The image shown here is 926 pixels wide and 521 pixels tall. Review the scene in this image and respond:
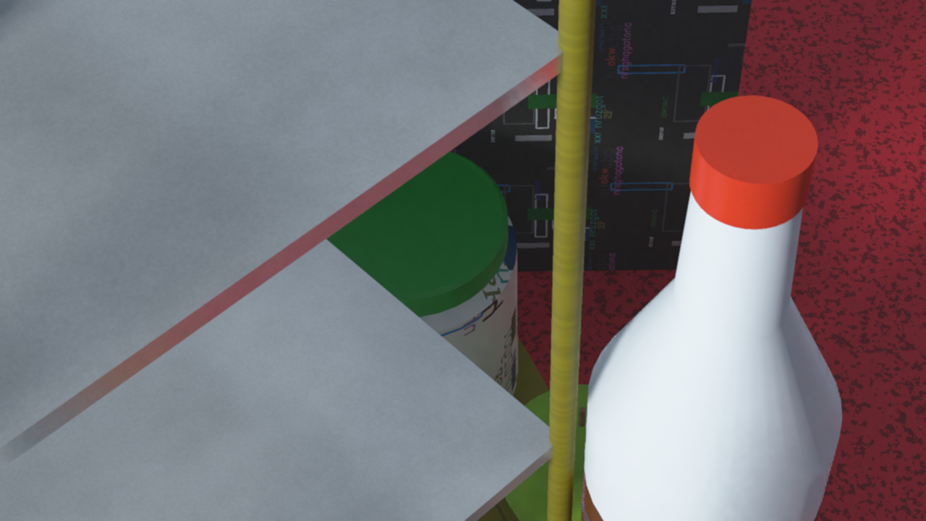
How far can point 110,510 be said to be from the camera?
1.614 feet

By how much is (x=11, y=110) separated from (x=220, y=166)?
0.171 feet

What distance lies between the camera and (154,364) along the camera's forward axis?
20.70 inches

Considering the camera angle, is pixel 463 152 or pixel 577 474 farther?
pixel 463 152

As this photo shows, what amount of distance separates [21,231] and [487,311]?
31.3 cm

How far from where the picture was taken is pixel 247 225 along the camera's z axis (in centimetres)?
34.4

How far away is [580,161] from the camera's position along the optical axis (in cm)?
40.1

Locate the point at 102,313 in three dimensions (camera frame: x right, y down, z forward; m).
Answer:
(-0.073, 0.011, 0.330)

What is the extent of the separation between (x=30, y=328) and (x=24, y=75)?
0.073m

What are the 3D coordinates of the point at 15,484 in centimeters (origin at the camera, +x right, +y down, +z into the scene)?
(-13.6, 6.8, 49.9)

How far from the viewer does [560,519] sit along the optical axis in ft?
1.751

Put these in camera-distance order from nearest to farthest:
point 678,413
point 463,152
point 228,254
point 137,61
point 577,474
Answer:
point 228,254 → point 137,61 → point 678,413 → point 577,474 → point 463,152

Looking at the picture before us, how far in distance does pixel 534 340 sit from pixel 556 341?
281 mm

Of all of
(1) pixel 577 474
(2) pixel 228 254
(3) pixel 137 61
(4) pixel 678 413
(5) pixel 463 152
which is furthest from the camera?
(5) pixel 463 152

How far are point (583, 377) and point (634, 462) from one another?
0.831 ft

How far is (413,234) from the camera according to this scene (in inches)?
25.02

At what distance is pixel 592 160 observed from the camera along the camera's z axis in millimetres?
705

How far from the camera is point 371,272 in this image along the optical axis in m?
0.624

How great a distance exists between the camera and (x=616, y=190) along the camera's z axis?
72.0 cm

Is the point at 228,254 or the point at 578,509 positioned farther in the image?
the point at 578,509

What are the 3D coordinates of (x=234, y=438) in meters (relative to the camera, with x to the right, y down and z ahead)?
(-0.071, 0.055, 0.507)

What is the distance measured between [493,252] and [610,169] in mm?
102
